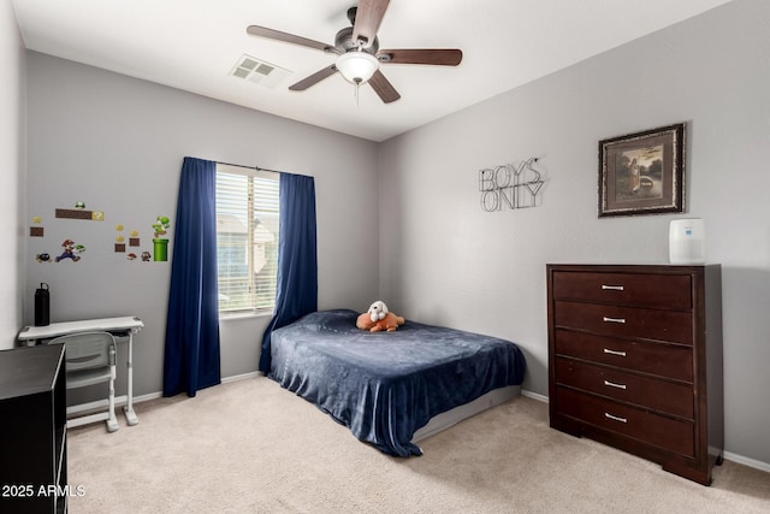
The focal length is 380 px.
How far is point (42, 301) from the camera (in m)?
2.641
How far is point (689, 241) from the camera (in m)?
2.180
